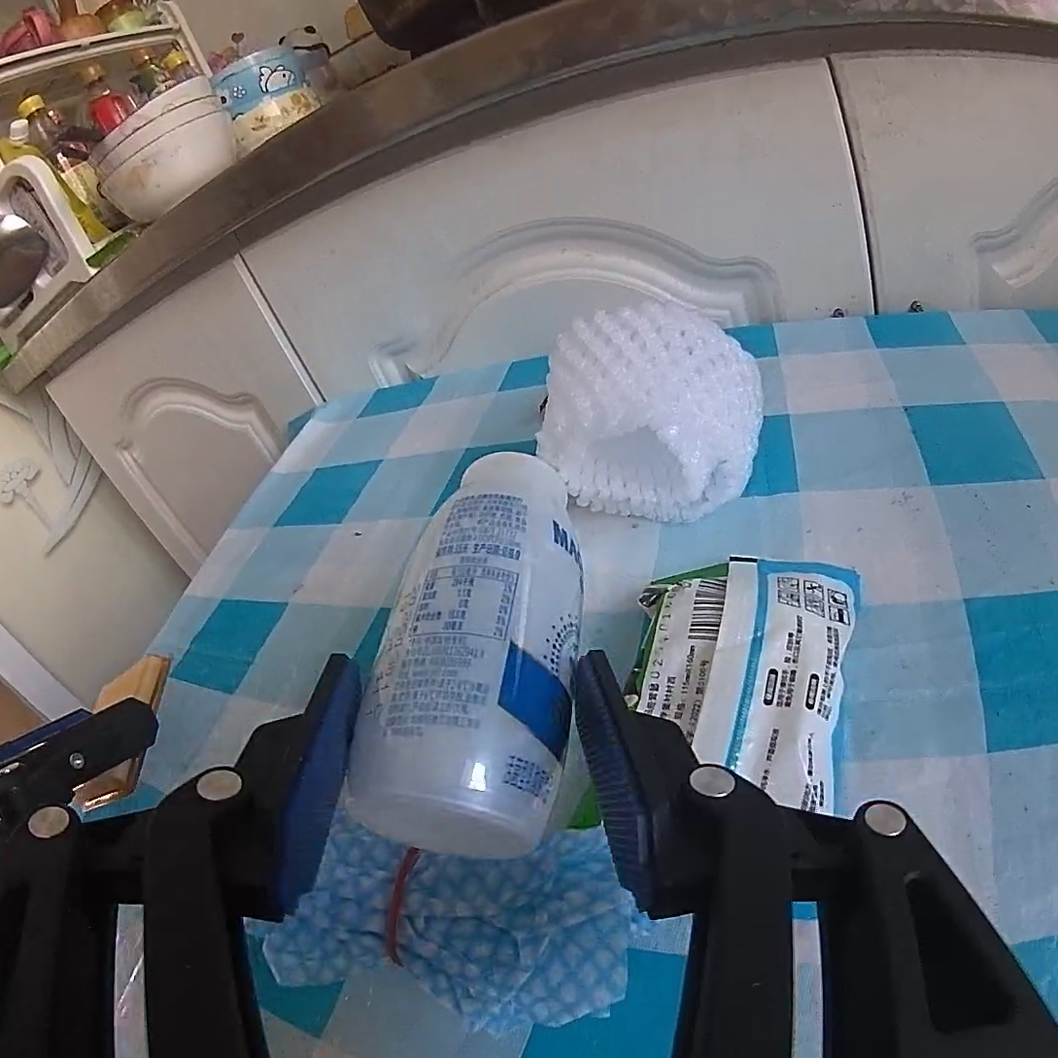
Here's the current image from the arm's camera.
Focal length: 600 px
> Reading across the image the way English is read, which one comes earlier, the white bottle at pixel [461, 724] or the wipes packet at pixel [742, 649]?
the white bottle
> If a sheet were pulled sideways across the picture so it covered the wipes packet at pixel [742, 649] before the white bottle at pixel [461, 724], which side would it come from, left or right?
right
